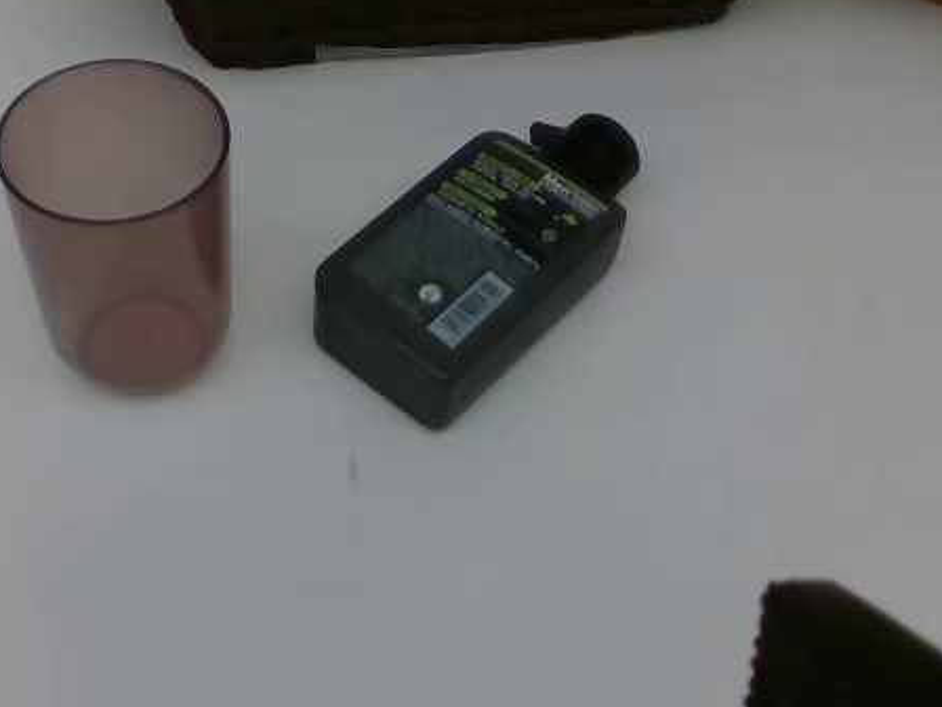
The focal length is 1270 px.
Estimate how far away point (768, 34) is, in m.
0.573
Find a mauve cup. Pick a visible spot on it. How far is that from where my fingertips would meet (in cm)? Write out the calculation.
Where the fingertips would meet: at (341, 628), depth ≈ 12.4 cm
Mauve cup: at (112, 152), depth ≈ 42.0 cm
Ahead = object depth - fingertip depth = 42.0 - 12.4 = 29.6 cm
Right of the fingertips ≈ -6.7 cm
Down from the fingertips ≈ -8.4 cm
Straight-line distance = √(ahead² + right² + down²) = √(29.6² + (-6.7)² + (-8.4)²) = 31.5 cm
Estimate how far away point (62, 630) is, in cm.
38.4
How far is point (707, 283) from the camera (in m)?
0.481
